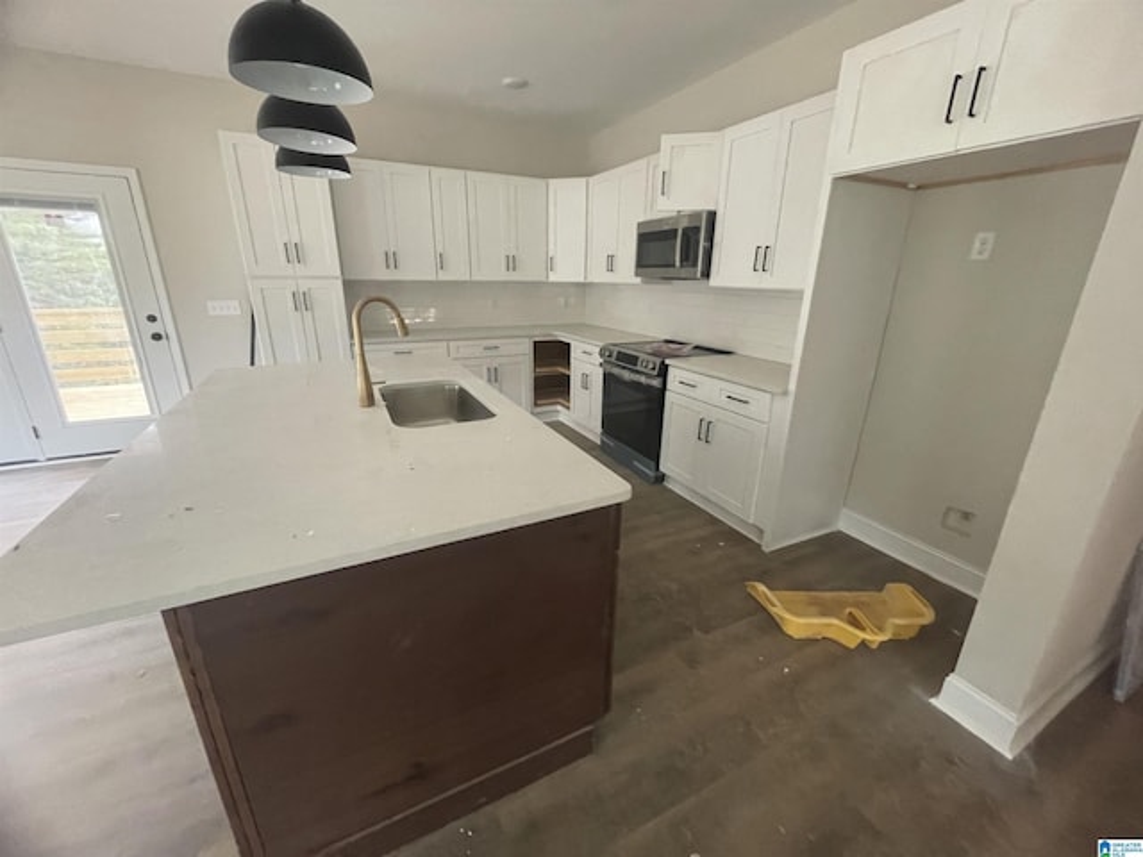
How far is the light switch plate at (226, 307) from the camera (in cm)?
383.4
